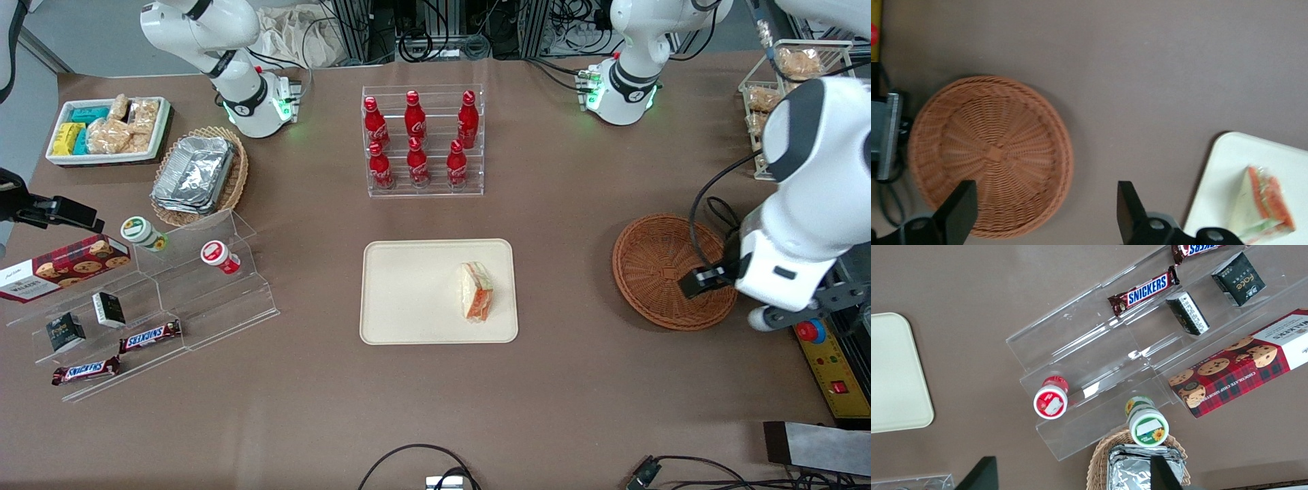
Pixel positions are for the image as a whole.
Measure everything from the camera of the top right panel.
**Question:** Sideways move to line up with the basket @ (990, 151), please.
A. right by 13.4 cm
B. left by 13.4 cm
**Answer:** B

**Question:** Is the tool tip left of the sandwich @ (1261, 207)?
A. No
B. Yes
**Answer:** B

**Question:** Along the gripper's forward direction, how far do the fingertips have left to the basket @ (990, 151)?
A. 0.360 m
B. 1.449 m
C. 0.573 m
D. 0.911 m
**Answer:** A

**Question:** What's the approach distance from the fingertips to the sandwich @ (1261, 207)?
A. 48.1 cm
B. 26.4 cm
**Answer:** B

